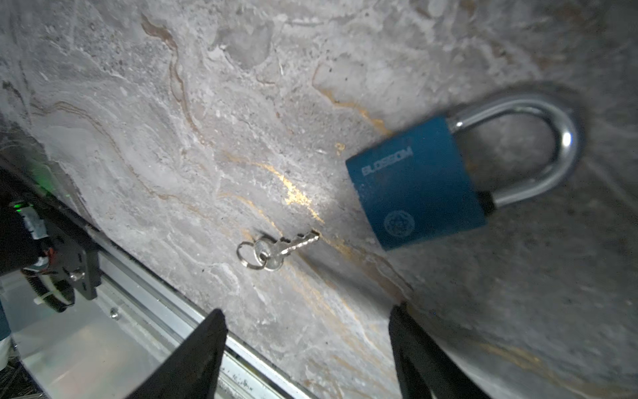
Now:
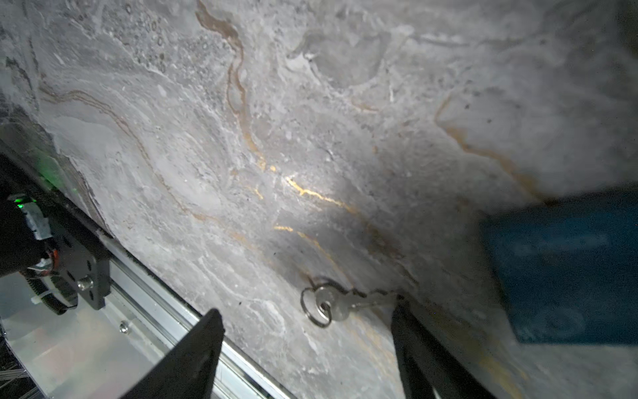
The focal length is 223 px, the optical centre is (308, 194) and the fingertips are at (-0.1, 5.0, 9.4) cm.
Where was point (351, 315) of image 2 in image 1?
[285, 261]
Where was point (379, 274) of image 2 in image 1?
[297, 221]
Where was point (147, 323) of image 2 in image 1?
[134, 307]
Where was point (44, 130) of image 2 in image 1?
[36, 141]
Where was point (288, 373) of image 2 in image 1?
[248, 329]
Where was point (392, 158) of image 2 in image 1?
[290, 120]
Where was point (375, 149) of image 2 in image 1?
[277, 114]
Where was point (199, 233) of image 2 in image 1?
[165, 211]
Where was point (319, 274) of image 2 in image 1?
[256, 230]
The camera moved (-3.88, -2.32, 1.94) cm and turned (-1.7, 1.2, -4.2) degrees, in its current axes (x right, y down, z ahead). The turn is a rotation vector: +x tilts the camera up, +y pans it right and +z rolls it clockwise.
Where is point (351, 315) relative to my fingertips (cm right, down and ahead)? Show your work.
Match in image 1: (285, 261)
Lens distortion: small
With the camera's turn undone = (285, 261) rotated by (1.7, -1.2, 4.2) degrees = (276, 252)
Shift in x = 276 - 351 = -75 px
Pixels from centre = 276 - 308 = -32 px
Depth = (focal length * move right - pixels from centre * move ahead) / shift = (223 * (-3.88) - (-32) * 1.94) / (-75) = (-865.24 - (-62.08)) / (-75) = -803.16 / (-75) = 10.7 cm
Right of the camera: about 2.1 cm
Down from the camera: about 5.4 cm
Offset = (right, down, depth) - fingertips = (2.1, 5.4, 10.7) - (-0.1, 5.0, 9.4) = (2.2, 0.4, 1.3) cm
Between the fingers? maybe
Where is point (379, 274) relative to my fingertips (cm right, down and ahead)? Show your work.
Match in image 1: (297, 221)
Lens distortion: small
With the camera's turn undone = (297, 221) rotated by (1.7, -1.2, 4.2) degrees = (291, 213)
Shift in x = 291 - 379 = -88 px
Pixels from centre = 291 - 308 = -17 px
Depth = (focal length * move right - pixels from centre * move ahead) / shift = (223 * (-3.88) - (-17) * 1.94) / (-88) = (-865.24 - (-32.98)) / (-88) = -832.26 / (-88) = 9.5 cm
Right of the camera: about 3.0 cm
Down from the camera: about 3.2 cm
Offset = (right, down, depth) - fingertips = (3.0, 3.2, 9.5) - (-0.1, 5.0, 9.4) = (3.1, -1.8, 0.1) cm
Between the fingers? maybe
